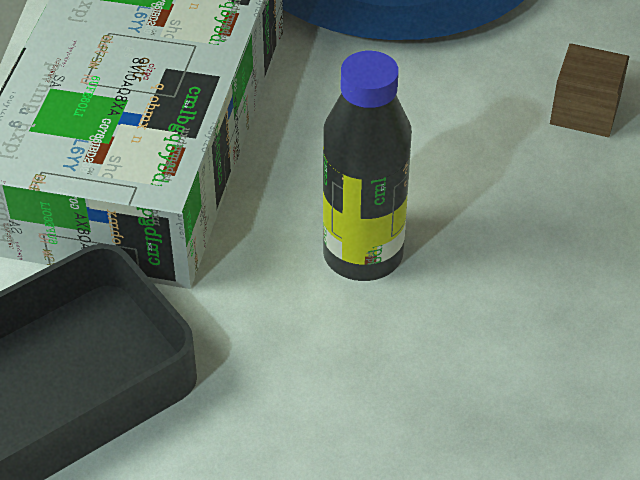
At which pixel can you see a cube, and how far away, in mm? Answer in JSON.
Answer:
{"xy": [589, 90], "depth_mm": 878}

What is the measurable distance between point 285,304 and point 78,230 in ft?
0.411

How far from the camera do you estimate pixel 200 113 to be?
2.695 ft

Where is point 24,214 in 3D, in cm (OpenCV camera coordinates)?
(-16.8, -1.4, 79.9)

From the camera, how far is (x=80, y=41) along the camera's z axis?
34.00 inches

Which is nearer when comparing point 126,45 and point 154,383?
point 154,383

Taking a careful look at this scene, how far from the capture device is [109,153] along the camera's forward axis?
31.47 inches

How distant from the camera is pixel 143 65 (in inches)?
33.43

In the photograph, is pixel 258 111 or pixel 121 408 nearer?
pixel 121 408

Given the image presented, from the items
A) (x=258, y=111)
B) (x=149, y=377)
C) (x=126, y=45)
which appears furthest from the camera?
(x=258, y=111)

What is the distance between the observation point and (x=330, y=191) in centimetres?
78.1

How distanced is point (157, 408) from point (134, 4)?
0.274 meters

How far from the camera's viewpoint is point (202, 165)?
0.797 meters

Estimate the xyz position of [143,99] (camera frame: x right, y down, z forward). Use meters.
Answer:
(-0.104, -0.083, 0.829)

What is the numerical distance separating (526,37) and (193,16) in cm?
23.8

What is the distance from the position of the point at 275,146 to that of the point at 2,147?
17.9cm

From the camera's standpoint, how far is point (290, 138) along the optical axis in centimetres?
90.2

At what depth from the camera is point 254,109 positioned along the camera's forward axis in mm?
916
